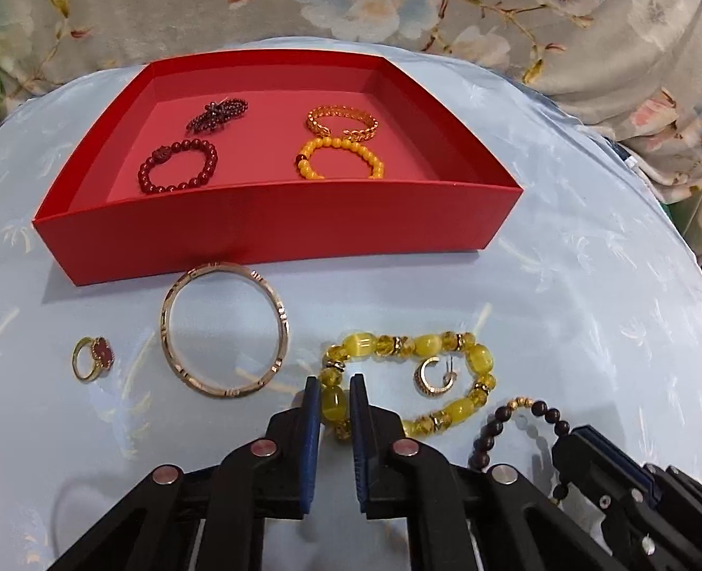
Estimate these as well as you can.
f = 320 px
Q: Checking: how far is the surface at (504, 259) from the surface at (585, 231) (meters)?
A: ~0.145 m
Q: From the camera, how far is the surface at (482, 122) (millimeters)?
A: ~330 mm
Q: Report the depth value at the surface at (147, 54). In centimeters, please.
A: ~32.2 cm
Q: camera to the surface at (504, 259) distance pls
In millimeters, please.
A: ~189 mm
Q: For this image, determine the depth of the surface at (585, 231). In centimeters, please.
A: ~24.8 cm
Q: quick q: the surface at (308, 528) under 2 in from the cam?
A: no
